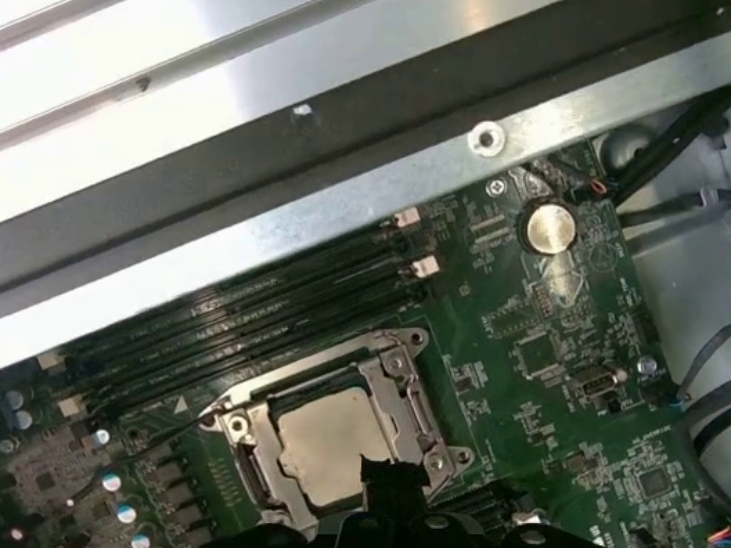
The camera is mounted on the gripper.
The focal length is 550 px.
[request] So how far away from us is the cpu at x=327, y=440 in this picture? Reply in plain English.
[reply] Roughly 22.7 cm from the viewpoint.
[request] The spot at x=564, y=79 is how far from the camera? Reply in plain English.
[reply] 7.6 cm, roughly.
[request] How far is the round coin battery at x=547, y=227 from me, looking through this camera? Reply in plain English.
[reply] Roughly 22.5 cm.
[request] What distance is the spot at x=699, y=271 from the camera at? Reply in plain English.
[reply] I'd estimate 25.0 cm.
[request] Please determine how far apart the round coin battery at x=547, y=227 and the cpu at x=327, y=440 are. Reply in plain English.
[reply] About 12.6 cm.
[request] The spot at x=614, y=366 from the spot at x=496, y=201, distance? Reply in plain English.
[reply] It comes to 8.6 cm.
